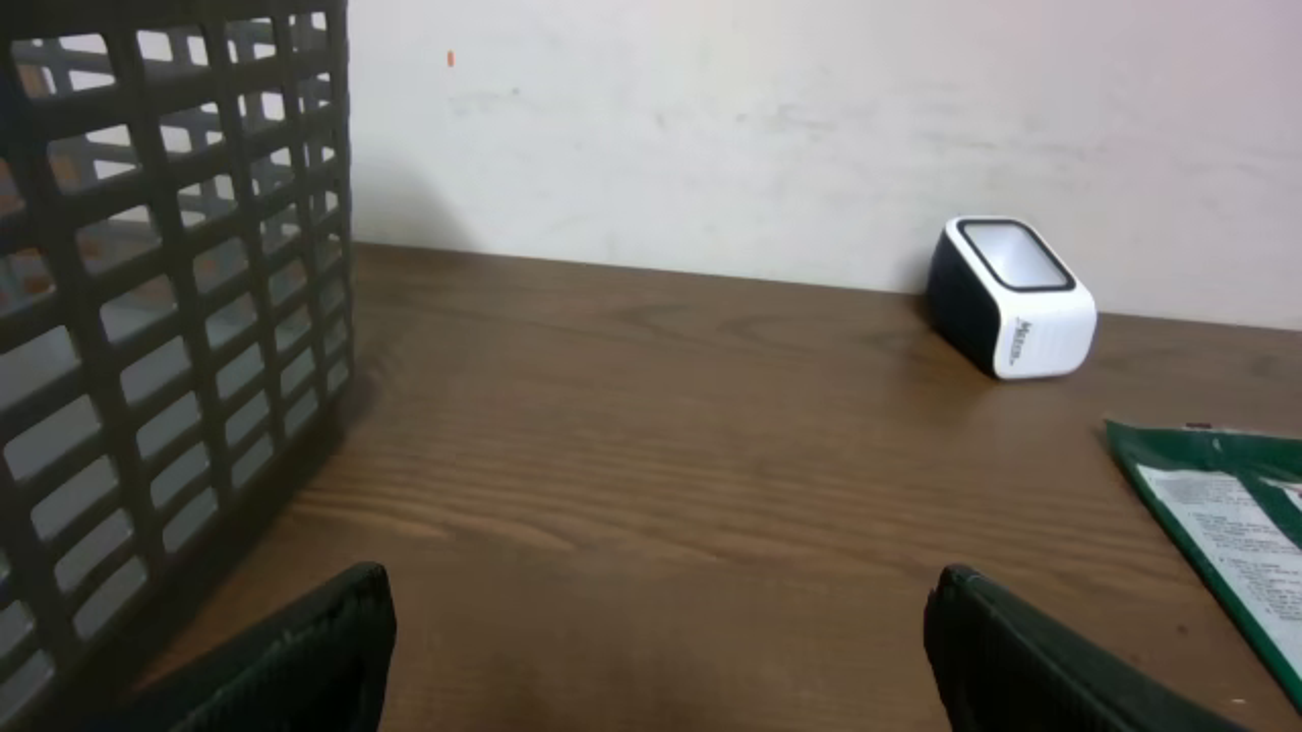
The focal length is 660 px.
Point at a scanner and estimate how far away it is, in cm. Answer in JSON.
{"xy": [1012, 297], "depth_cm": 47.0}
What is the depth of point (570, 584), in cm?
30.2
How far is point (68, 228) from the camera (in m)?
0.17
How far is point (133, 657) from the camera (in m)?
0.24
